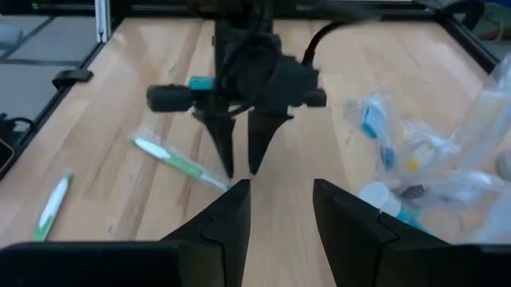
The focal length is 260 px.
the toothbrush at pixel 53,203 lateral displacement from the gripper axis: 0.236 metres to the left
jaw tips to the toothbrush at pixel 53,203 forward along the approach axis: 0.146 metres
hand-cam up/down offset from the tool axis to the toothbrush at pixel 53,203: 0.105 metres down
